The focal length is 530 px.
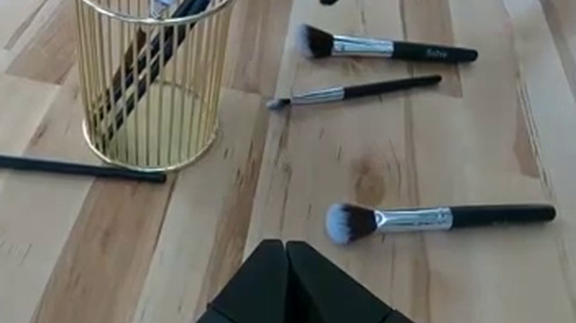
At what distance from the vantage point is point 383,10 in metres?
0.441

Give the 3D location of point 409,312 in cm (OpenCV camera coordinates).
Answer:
(5.9, 7.5, 26.5)

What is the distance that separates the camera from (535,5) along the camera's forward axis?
1.616 feet

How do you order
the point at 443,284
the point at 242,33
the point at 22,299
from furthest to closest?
the point at 242,33 > the point at 443,284 > the point at 22,299

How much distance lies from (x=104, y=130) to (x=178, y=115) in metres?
0.042

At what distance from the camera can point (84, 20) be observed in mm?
229

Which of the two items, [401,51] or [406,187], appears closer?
[406,187]

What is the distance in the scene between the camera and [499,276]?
11.45 inches

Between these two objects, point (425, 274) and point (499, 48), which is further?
point (499, 48)

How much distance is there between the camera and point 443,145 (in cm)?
35.0

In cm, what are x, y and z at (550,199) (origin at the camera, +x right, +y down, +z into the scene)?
(15.9, 2.3, 33.7)

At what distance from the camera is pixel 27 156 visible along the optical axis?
0.914 feet

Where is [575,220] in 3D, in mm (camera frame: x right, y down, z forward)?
(170, 35, 329)

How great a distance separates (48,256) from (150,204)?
57mm

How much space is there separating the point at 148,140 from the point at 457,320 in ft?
0.594

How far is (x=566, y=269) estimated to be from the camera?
0.993ft

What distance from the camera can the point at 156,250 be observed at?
25.9 cm

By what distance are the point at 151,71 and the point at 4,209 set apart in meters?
0.105

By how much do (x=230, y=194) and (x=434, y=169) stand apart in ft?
0.421

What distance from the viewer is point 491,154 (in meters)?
0.353

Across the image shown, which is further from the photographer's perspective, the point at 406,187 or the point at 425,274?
the point at 406,187

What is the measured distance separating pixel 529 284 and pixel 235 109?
0.194 m

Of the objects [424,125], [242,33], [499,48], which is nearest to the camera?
[424,125]
